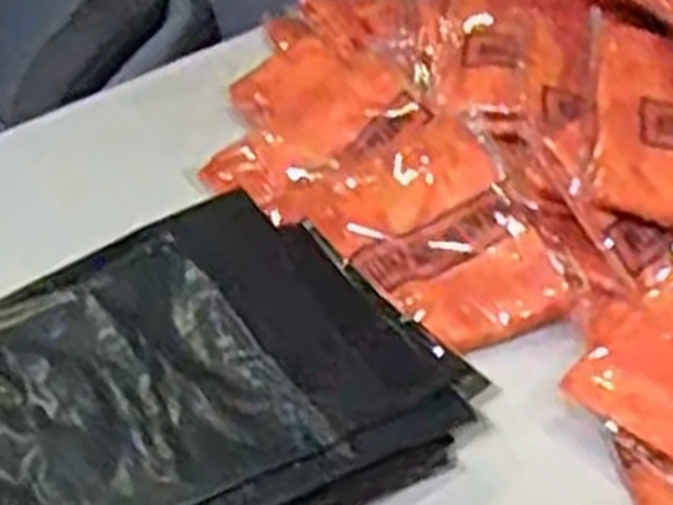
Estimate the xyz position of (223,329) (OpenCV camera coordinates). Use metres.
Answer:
(-0.049, 0.034, 0.499)

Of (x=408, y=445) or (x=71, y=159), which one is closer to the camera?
(x=408, y=445)

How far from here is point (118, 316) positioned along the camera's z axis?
495mm

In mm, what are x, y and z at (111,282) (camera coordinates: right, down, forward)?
(-100, 13, 507)

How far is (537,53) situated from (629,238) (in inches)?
4.63

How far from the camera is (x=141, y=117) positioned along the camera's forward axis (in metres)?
0.729

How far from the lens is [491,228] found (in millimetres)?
579

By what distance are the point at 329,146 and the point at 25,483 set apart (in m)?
0.276

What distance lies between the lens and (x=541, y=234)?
0.575m

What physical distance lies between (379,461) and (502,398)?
0.100 metres

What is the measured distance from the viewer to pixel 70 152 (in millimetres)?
712

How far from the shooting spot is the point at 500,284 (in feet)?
1.867

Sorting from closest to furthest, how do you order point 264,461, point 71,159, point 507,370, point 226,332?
point 264,461
point 226,332
point 507,370
point 71,159

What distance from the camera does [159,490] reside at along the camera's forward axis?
435 millimetres

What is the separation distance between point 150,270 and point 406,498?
0.494 ft

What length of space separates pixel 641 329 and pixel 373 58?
0.240m

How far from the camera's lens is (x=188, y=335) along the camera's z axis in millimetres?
495

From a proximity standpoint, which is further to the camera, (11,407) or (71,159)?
(71,159)

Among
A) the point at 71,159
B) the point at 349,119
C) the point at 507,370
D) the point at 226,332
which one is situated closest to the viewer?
the point at 226,332

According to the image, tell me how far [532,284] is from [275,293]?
0.135 m

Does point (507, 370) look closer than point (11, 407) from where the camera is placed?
No

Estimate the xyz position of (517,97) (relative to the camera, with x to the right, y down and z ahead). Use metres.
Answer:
(0.095, -0.082, 0.614)

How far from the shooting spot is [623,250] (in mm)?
569
